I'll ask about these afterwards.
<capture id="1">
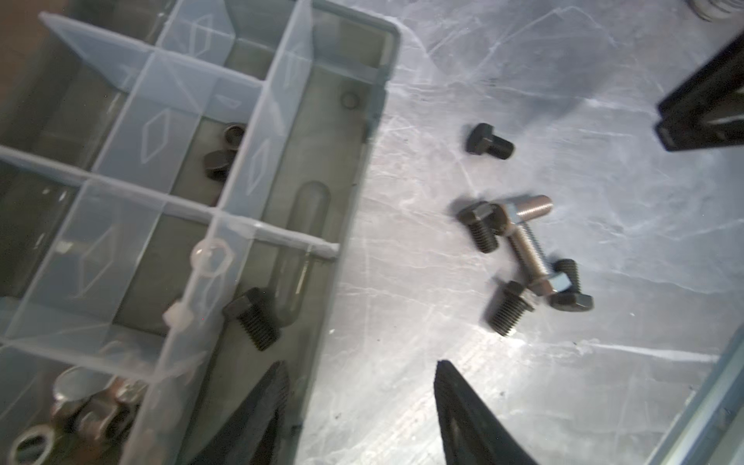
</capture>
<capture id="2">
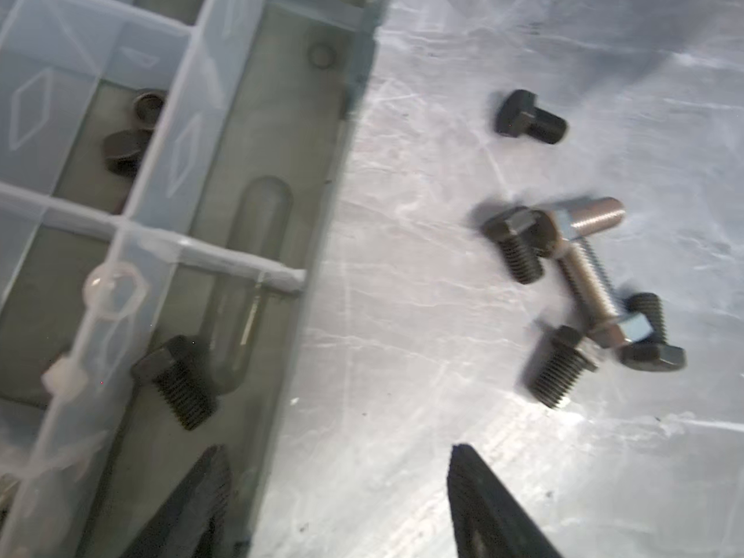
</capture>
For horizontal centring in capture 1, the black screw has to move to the right.
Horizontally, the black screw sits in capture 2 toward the left.
